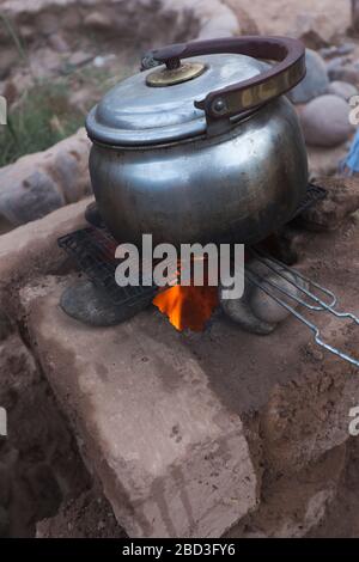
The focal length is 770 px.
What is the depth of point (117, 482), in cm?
86.1
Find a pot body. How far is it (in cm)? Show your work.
Location: (205, 183)
Endpoints: (97, 202), (305, 162)
Size in pixels = √((305 − 97)² + (202 − 162)²) = 212 px
True size ≈ 24.0 cm
Distance = focal length × true size ÷ size in pixels = 770 × 24.0 ÷ 212 = 87.2 cm
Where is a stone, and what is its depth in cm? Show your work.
Location: (145, 421)
Endpoints: (42, 280), (229, 526)
Size in pixels = √((229 − 42)² + (526 − 280)²) = 309 px
True size ≈ 36.7 cm
Distance = focal length × true size ÷ size in pixels = 770 × 36.7 ÷ 309 = 91.5 cm
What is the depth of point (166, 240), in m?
0.890
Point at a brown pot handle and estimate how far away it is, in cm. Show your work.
Location: (245, 87)
Endpoints: (154, 59), (304, 69)
Size in pixels = √((304 − 154)² + (69 − 59)²) = 150 px
True size ≈ 16.4 cm
Distance = focal length × true size ÷ size in pixels = 770 × 16.4 ÷ 150 = 84.2 cm
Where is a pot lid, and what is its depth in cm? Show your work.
Location: (165, 102)
Endpoints: (89, 135), (266, 63)
Size in pixels = √((266 − 89)² + (135 − 63)²) = 191 px
True size ≈ 21.6 cm
Distance = focal length × true size ÷ size in pixels = 770 × 21.6 ÷ 191 = 87.1 cm
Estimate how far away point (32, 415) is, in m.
1.236
